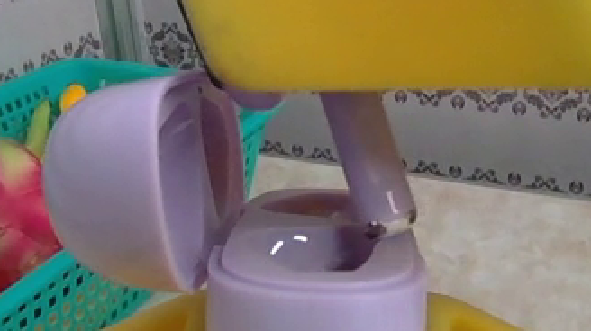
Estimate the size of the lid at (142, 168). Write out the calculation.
Physical size ≈ 2.1 cm
Edges: (138, 82), (149, 289)
Size in pixels = √((149 − 138)² + (289 − 82)²) = 207 px
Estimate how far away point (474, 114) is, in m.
0.708
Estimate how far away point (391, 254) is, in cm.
6.6
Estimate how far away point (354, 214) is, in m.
0.077
